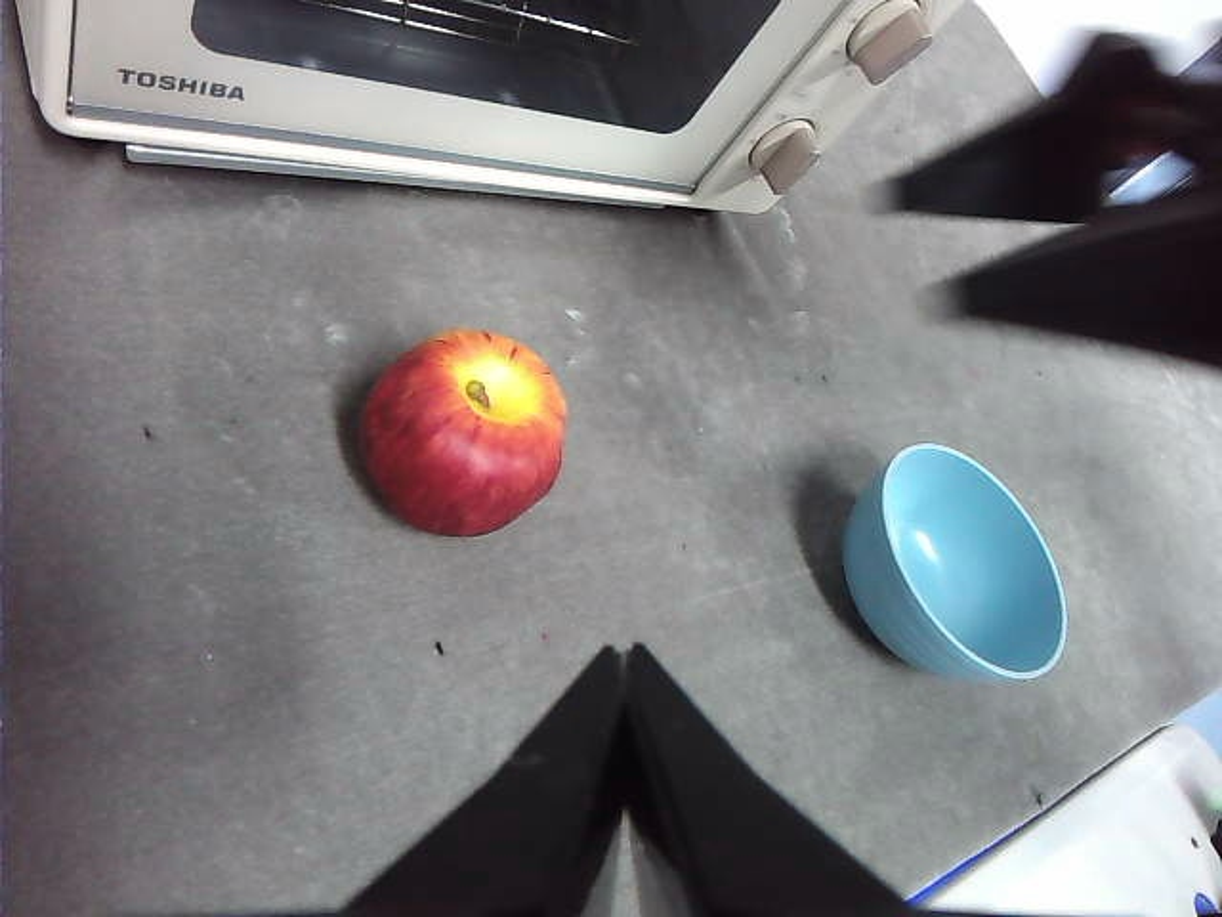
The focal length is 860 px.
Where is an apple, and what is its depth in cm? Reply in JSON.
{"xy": [464, 434], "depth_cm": 29.4}
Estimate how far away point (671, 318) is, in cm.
48.1
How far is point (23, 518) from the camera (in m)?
0.27
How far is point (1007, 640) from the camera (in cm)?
43.7
